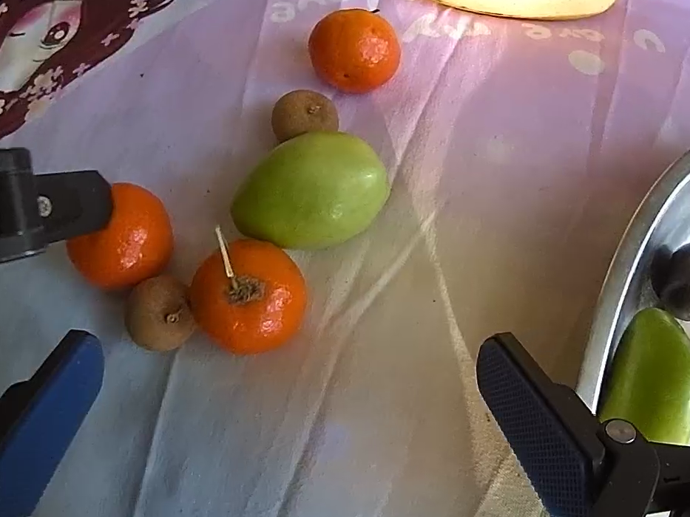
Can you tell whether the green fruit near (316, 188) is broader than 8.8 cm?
No
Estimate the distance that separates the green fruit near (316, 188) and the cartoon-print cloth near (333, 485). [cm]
9.6
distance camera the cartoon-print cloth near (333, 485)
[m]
0.122
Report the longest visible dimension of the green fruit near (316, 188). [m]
0.053
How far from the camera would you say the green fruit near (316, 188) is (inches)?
5.6
